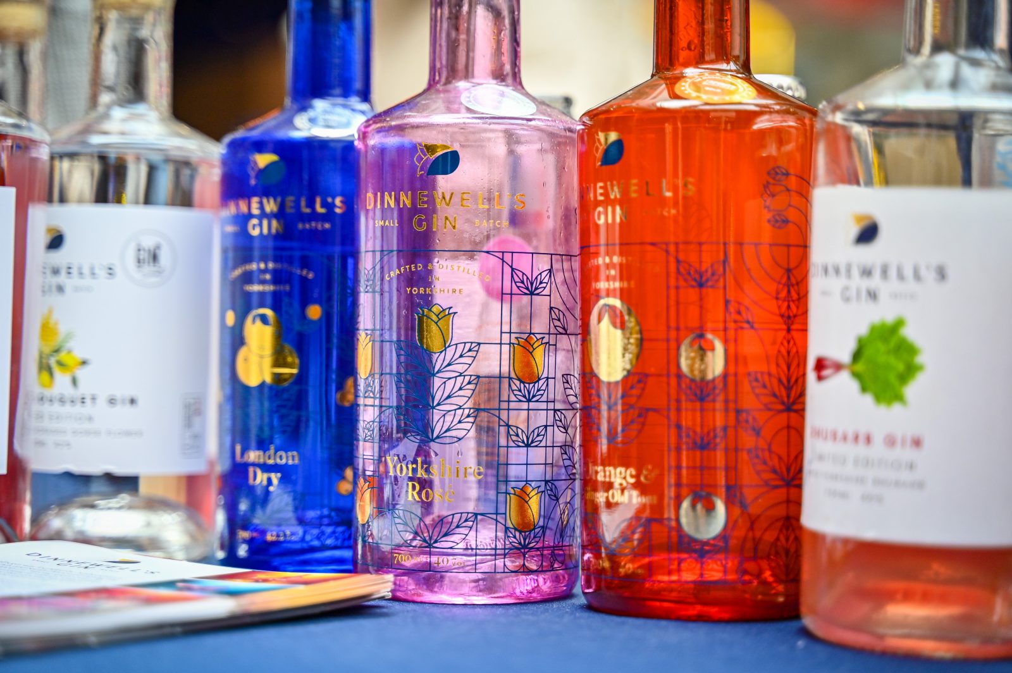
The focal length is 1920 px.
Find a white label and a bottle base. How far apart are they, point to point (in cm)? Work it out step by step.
White label: pixel (121, 339), depth ≈ 83.8 cm
Bottle base: pixel (692, 608), depth ≈ 70.3 cm
Difference in the image plane ≈ 25.6 cm
Depth difference = 83.8 - 70.3 = 13.5 cm
Total distance = √(difference in the image plane² + depth difference²) = √(25.6² + 13.5²) = 28.9 cm
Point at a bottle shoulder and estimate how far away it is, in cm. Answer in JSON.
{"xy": [703, 104], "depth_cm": 71.0}
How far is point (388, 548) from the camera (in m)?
0.75
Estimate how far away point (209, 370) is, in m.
0.87
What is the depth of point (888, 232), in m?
0.65
